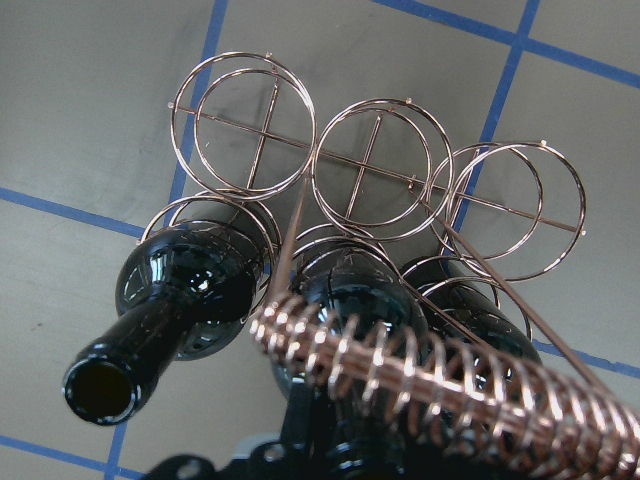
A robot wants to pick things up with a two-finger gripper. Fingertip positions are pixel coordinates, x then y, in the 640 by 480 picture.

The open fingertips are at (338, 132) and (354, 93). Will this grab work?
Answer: No

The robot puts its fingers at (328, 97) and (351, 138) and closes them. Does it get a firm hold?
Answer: No

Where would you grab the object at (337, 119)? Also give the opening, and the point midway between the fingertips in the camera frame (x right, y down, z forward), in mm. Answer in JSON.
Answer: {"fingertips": [[337, 94], [355, 131]], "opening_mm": 33, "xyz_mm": [17, -101, 376]}

